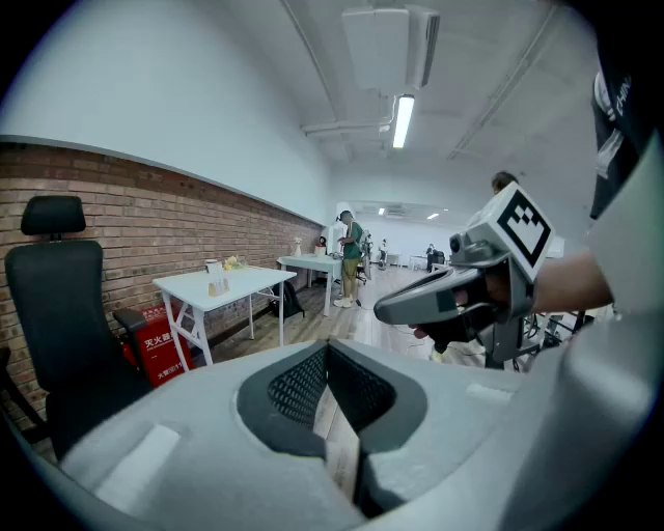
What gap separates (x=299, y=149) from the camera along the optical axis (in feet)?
6.775

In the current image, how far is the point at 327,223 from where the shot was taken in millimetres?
3821

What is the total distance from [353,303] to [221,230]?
7.345ft

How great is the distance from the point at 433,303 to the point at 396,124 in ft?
8.997

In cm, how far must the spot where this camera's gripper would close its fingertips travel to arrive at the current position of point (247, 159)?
168.3

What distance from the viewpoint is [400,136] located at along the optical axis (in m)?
1.993

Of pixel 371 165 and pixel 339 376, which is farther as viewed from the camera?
pixel 371 165

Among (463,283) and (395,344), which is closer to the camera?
(463,283)

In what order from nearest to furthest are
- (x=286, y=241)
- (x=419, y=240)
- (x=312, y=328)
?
(x=312, y=328)
(x=286, y=241)
(x=419, y=240)

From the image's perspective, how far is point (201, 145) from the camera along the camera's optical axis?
755mm

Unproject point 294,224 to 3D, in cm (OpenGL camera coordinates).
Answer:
(-59.7, 63.2, -250.5)

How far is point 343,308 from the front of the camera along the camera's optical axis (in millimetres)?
2431

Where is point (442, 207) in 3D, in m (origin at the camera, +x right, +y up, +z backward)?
(2.677, 1.315, -3.172)

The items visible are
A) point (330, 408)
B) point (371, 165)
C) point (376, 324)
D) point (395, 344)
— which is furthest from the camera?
point (371, 165)

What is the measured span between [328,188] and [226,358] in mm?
3732

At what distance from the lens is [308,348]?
9.5cm

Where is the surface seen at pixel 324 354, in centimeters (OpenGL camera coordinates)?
(-0.4, -6.2, -9.7)

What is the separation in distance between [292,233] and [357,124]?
6.378ft

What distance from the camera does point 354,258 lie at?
2.457 meters

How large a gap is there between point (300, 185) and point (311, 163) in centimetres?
67.4

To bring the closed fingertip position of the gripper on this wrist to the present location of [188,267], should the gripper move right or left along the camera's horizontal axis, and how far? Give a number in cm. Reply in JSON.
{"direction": "left", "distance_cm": 107.3}

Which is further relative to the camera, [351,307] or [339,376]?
[351,307]

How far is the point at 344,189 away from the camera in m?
3.673

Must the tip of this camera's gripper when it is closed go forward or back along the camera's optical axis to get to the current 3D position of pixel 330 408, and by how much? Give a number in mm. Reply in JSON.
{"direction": "forward", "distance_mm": 683}

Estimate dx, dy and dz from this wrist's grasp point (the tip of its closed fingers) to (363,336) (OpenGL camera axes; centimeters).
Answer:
(37.4, -79.7, -157.5)

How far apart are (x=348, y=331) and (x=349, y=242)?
1287 mm

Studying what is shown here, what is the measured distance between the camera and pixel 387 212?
15.298ft
